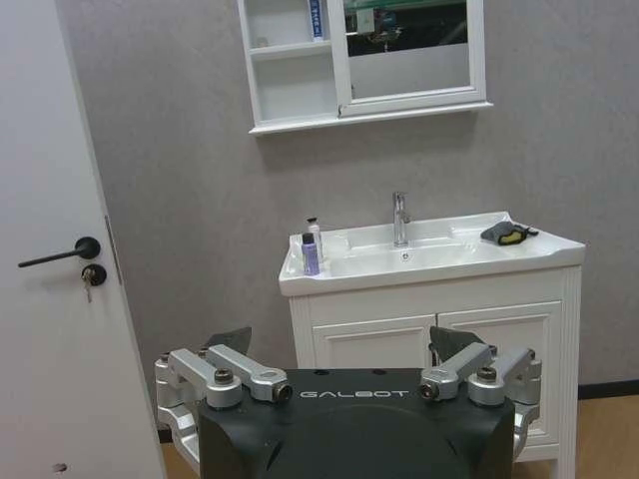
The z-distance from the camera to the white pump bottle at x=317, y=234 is 124.7 cm.
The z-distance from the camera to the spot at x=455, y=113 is 134.9 cm.
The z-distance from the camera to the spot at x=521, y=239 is 121.9 cm.
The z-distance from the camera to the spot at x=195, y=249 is 145.0 cm.
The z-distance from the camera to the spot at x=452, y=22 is 122.4 cm.
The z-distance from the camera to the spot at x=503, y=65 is 131.6 cm.
